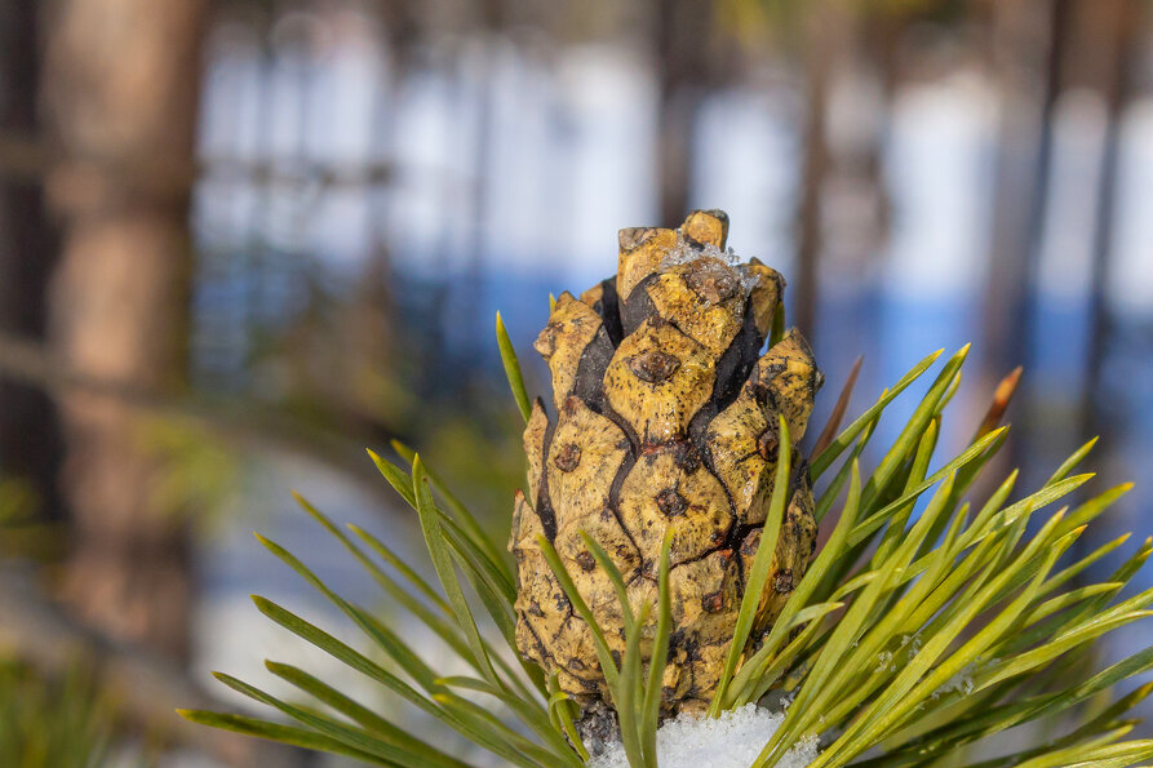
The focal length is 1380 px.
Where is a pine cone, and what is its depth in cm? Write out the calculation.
Location: (664, 457)
Edges: (601, 711), (706, 211)
Size in the image = √((706 - 601)² + (711 - 211)²) = 511 px
Actual size ≈ 4.4 cm
Distance from the camera = focal length · actual size / size in the image = 1380 · 4.4 / 511 = 11.9 cm
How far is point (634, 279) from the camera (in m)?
0.12
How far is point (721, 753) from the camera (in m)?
0.12
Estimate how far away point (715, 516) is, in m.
0.12
